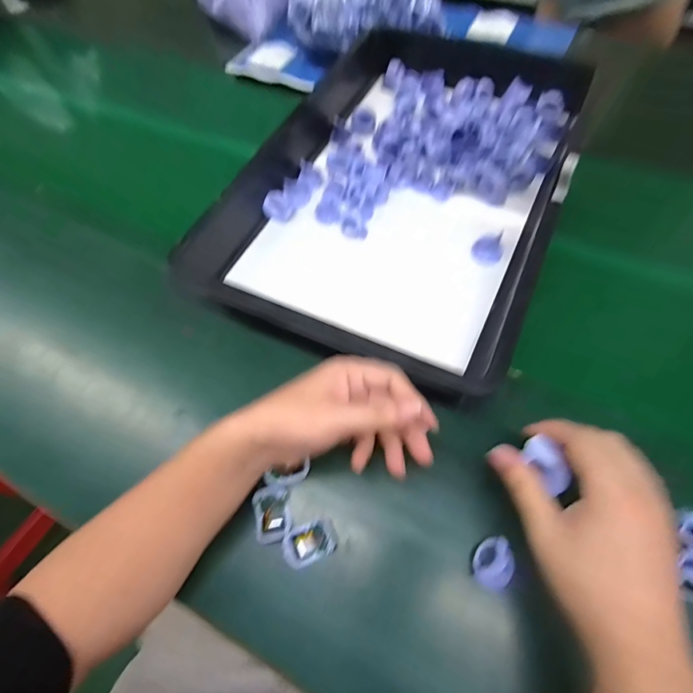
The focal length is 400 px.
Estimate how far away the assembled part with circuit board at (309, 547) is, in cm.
34.9
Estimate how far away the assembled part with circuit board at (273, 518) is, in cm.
36.2
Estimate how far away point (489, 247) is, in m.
0.465
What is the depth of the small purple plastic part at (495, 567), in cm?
32.6
